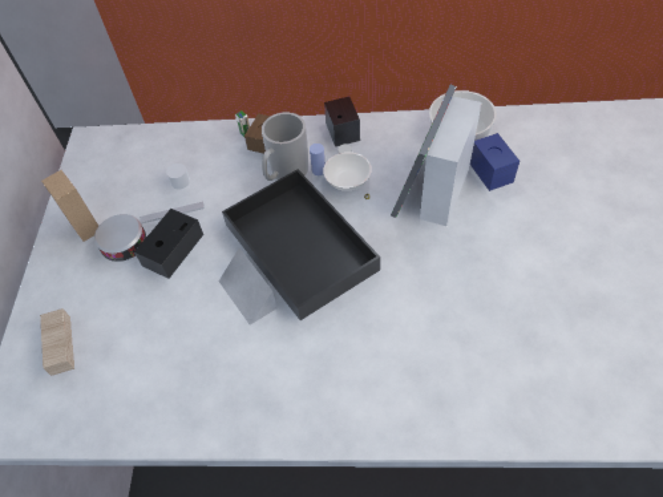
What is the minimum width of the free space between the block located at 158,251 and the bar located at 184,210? 1.9 centimetres.
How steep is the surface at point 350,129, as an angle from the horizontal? 89°.
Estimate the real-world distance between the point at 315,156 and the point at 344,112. 11.9 centimetres.
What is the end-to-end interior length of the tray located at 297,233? 23.4 centimetres.
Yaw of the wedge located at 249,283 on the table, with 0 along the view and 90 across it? 30°.
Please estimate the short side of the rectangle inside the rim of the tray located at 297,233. 15.2 centimetres.
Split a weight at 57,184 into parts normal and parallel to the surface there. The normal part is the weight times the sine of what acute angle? 90°.
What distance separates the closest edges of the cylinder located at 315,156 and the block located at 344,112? 5.3 centimetres.
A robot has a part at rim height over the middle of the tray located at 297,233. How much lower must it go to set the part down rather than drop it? 3.6 centimetres.
